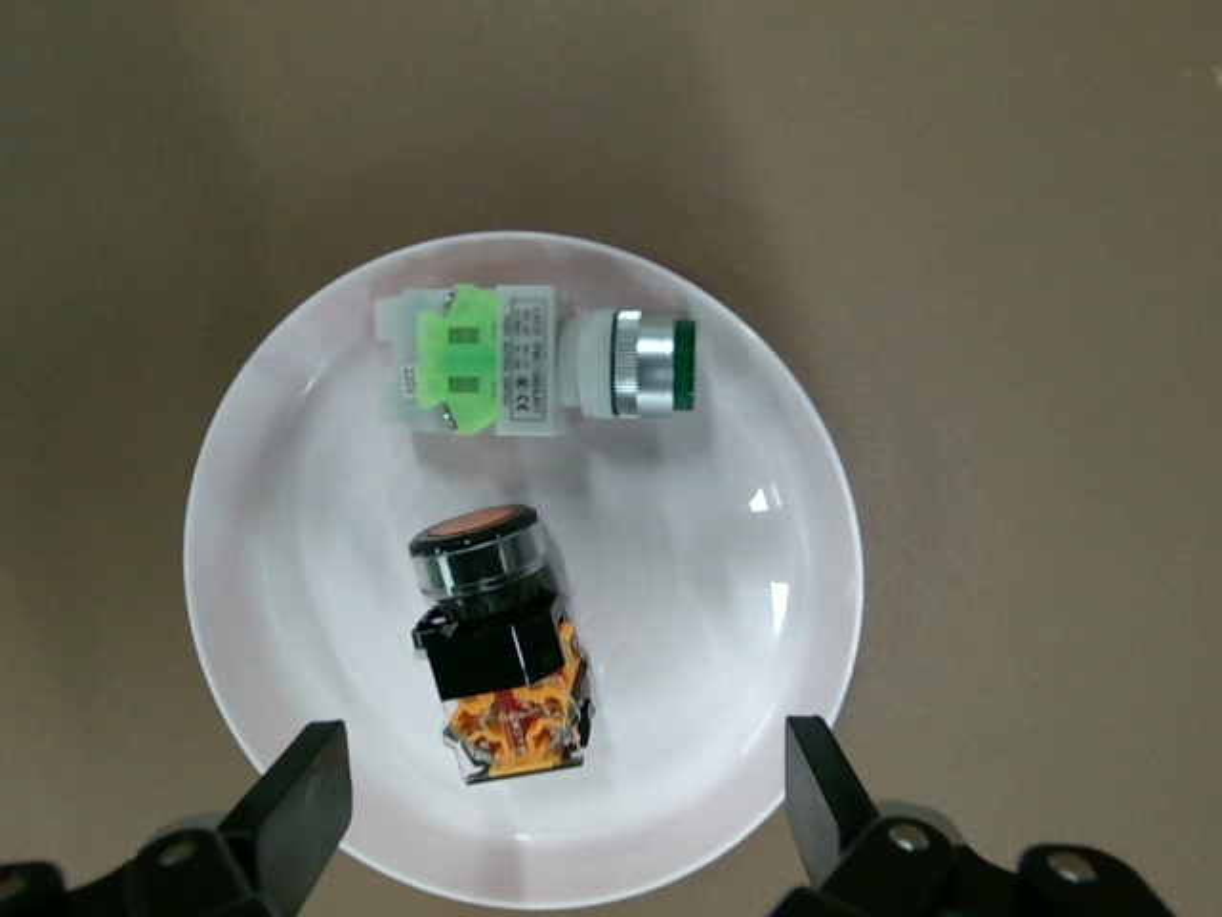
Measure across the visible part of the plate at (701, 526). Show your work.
Actual size ≈ 18.5 cm
Edges: (275, 329), (775, 806)
Size in the image = sqrt((775 - 275)^2 + (806 - 329)^2) = 691 px
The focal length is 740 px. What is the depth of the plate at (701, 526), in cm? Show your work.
Distance from the camera = focal length * actual size / size in the image = 740 * 18.5 / 691 = 19.8 cm
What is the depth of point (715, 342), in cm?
18.7
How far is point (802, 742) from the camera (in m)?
0.13
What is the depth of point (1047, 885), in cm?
9.2
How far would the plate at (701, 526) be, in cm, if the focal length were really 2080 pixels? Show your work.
Distance from the camera = focal length * actual size / size in the image = 2080 * 18.5 / 691 = 55.7 cm
